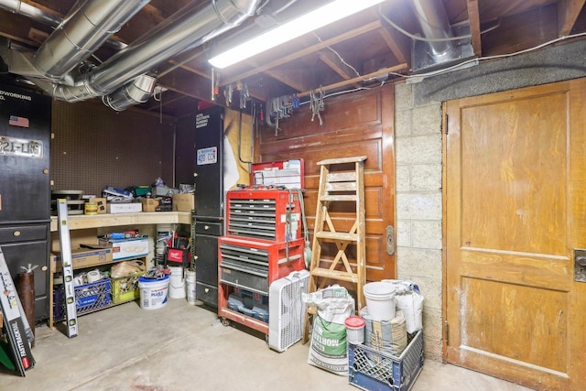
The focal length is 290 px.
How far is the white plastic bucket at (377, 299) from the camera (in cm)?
204.7
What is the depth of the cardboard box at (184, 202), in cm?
374.2
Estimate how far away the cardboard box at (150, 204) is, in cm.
375.2
